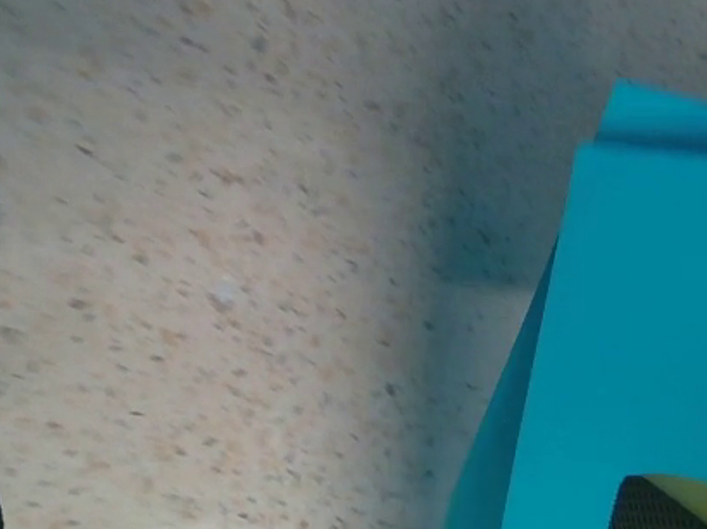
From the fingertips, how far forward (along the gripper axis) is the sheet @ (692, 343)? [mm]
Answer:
63 mm
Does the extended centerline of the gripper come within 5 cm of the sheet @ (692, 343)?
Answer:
Nope
